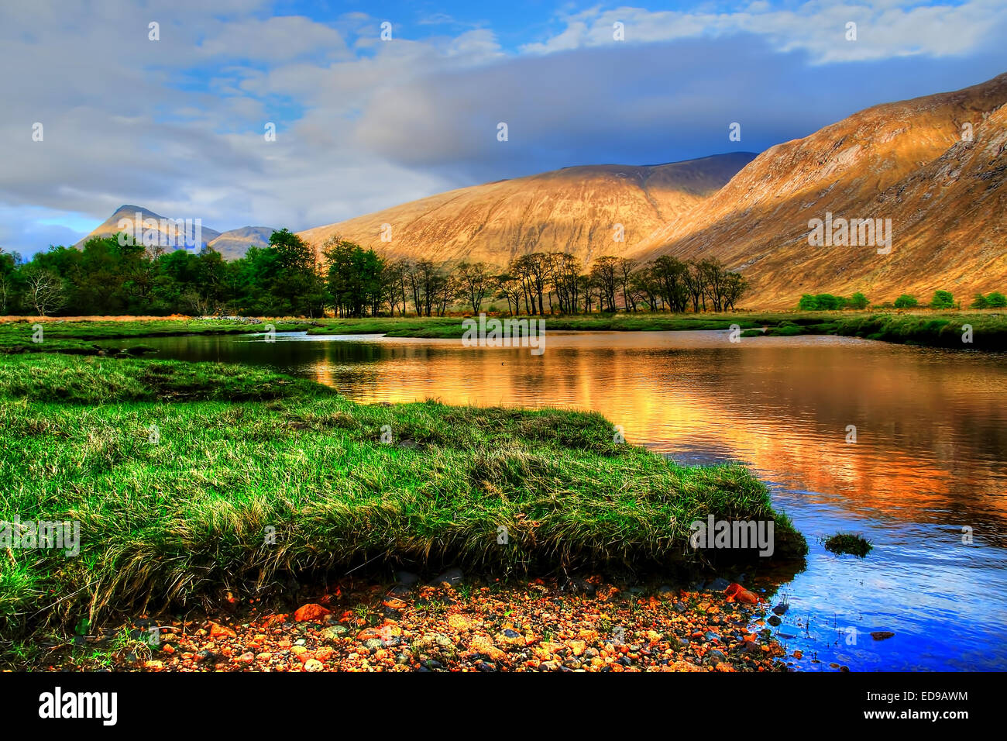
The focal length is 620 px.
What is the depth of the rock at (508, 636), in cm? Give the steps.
Opposite edges: (494, 637), (525, 638)
Real size ≈ 30.6 cm
Size in pixels = √((525 − 494)² + (638 − 637)²) = 31 px
Depth = focal length × real size ÷ size in pixels = 620 × 30.6 ÷ 31 = 612.0 cm
